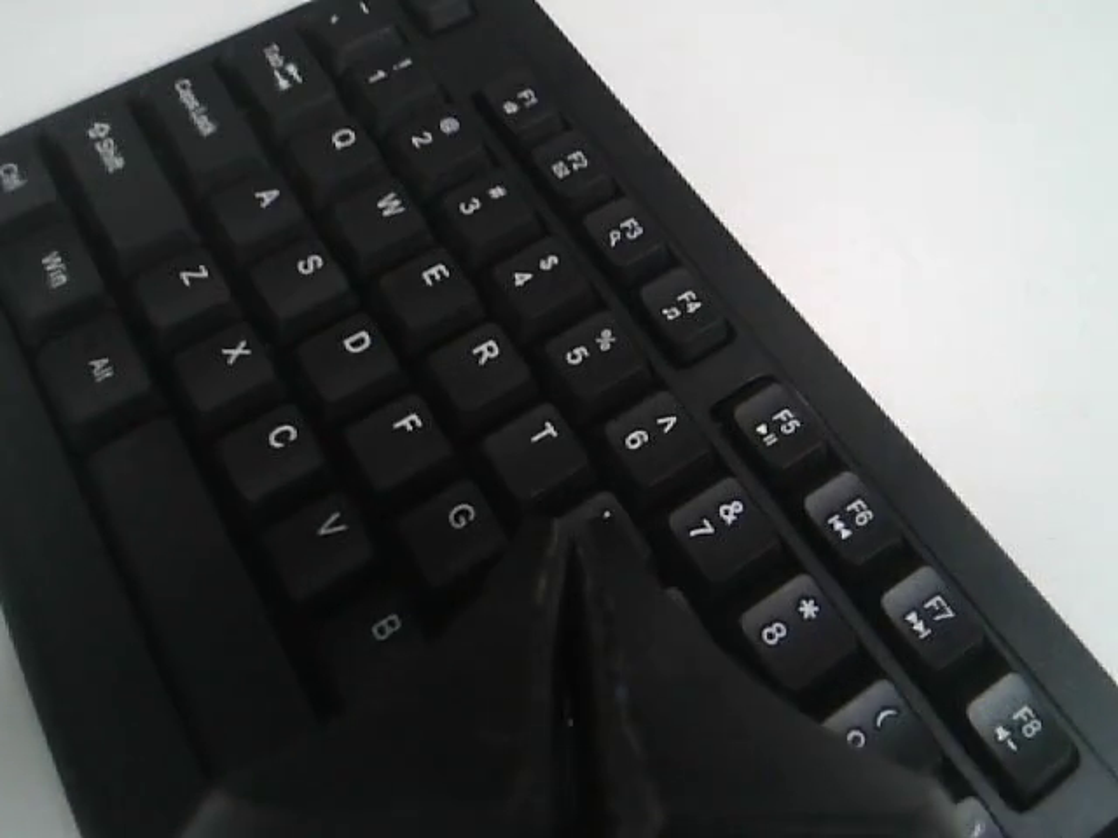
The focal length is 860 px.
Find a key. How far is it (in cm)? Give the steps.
Location: (91, 370)
Endpoints: (53, 403), (140, 360)
Apparent size = sqrt((140 - 53)^2 + (403 - 360)^2) = 97 px
Real size ≈ 1.6 cm
Depth = focal length * real size / apparent size = 860 * 1.6 / 97 = 14.2 cm
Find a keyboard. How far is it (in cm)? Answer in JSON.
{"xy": [367, 295], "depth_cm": 16.2}
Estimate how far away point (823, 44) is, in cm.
21.6
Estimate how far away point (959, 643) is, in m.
0.135
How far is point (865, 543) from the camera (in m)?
0.141
